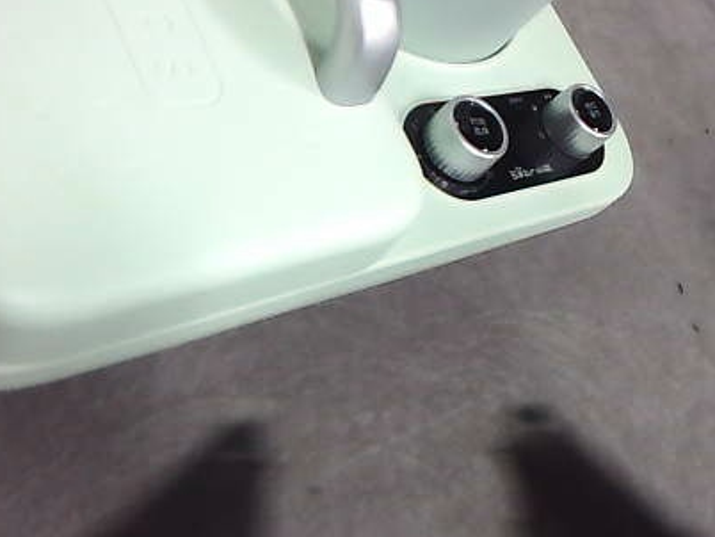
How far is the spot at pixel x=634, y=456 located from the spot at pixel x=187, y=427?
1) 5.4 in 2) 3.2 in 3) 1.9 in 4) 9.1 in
4)
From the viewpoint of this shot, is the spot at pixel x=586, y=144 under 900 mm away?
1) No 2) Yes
2)
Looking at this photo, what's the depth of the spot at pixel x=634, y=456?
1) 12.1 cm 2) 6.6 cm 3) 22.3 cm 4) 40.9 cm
4)
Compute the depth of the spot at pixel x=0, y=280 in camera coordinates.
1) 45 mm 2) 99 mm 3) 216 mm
3)
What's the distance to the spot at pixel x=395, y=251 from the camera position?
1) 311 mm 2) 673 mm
1)
